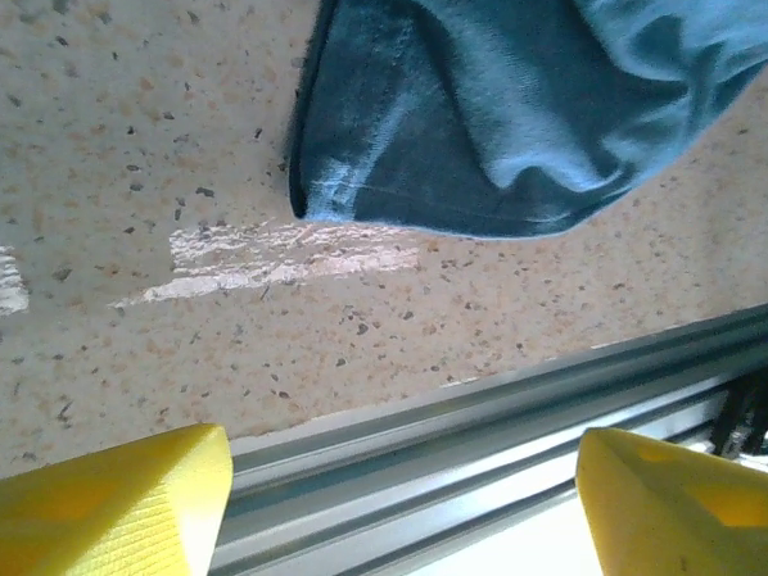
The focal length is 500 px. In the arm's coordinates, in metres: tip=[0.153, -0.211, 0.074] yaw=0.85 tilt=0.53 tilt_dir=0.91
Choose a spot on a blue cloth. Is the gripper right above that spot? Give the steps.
Blue cloth: at (486, 98)
Spot straight below the gripper: (292, 304)
Offset right in the picture ≈ 0.053 m
Offset up in the picture ≈ 0.055 m
Picture right, in the arm's axes = (cos(yaw), sin(yaw)) = (cos(0.85), sin(0.85)) = (0.660, 0.751)
Picture up, in the arm's axes = (-sin(yaw), cos(yaw)) = (-0.751, 0.660)
Move = offset right × picture right + offset up × picture up = 0.053 × (0.660, 0.751) + 0.055 × (-0.751, 0.660) = (-0.006, 0.076) m
Target = tip + move = (0.153, -0.211) + (-0.006, 0.076) = (0.147, -0.135) m
Length of the move = √((-0.006)² + 0.076²) = 0.076 m
Lined up (within 0.02 m)? 0.076 ≥ 0.02, so no
